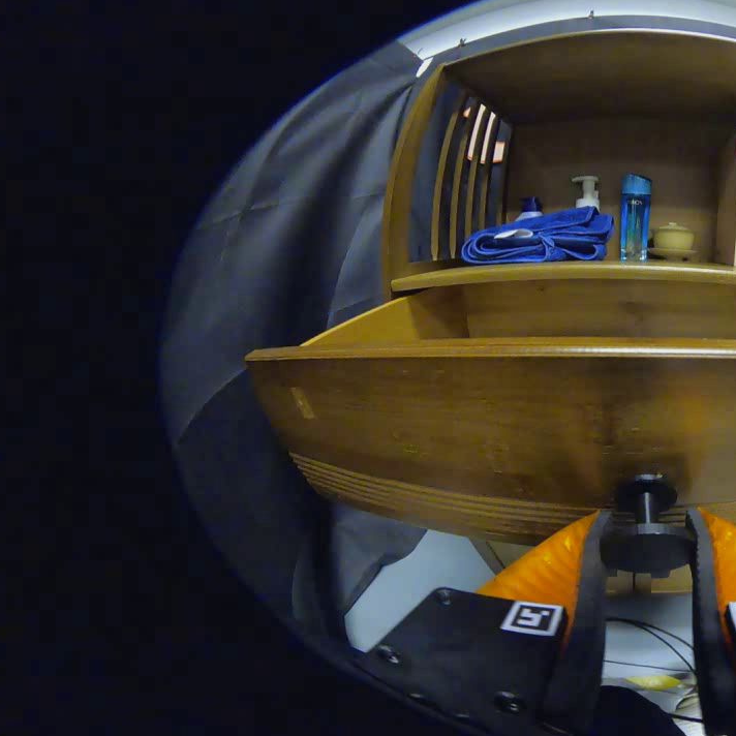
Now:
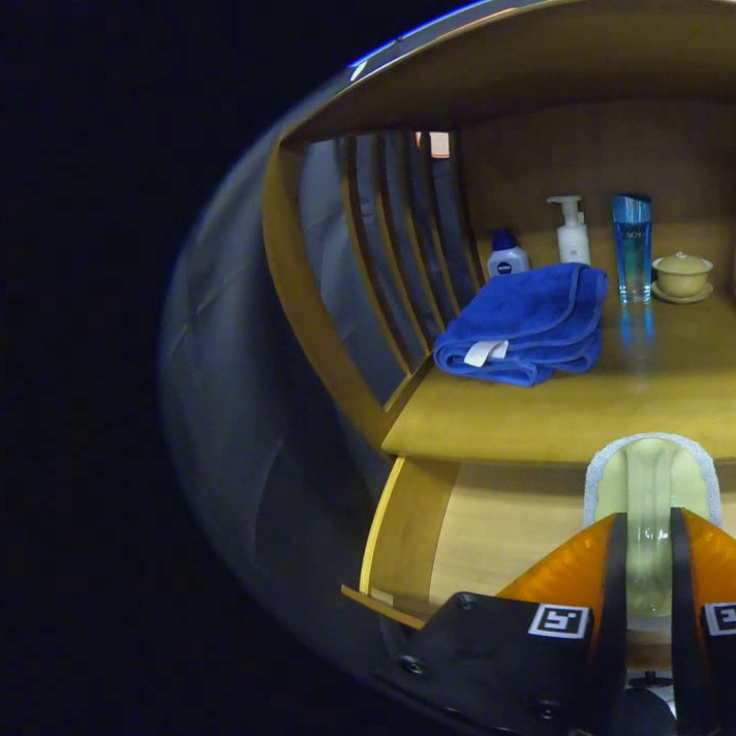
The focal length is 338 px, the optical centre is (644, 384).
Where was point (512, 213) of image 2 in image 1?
[542, 189]
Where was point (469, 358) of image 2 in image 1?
[497, 236]
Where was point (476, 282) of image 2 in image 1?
hidden
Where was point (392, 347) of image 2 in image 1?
[432, 232]
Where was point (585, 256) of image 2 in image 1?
hidden
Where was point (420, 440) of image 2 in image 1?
[433, 277]
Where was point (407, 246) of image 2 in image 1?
[468, 178]
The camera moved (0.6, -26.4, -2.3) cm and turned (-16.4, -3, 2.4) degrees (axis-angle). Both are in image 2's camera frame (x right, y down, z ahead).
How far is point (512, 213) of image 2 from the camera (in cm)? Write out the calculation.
Same point in image 1: (542, 189)
Lens distortion: too large to triangulate
Estimated depth ≈ 42.7 cm
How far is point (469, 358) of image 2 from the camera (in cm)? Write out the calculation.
Same point in image 1: (497, 236)
Lens distortion: too large to triangulate
Estimated depth ≈ 31.2 cm
